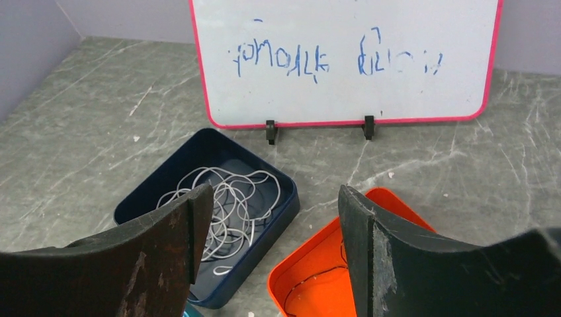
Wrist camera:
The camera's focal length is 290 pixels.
Operator: How do point x=268, y=65 and point x=462, y=299 compare, which is closer to the camera? Reply in plain English.
Robot: When point x=268, y=65 and point x=462, y=299 are compared by distance to the camera, the closer is point x=462, y=299.
Operator: Estimate how far from the lens point x=487, y=51 is. (in centimetres) Reply in plain English.
Robot: The distance between the camera and point x=487, y=51 comes out to 37.9cm.
Operator: Looking at this photo, is point x=25, y=206 farther from the camera than point x=138, y=16?
Robot: No.
Operator: how far point x=345, y=153 from point x=462, y=299
(in centimetres) Reply in plain English.
Robot: A straight line from point x=345, y=153 to point x=462, y=299 would be 40.4cm long.
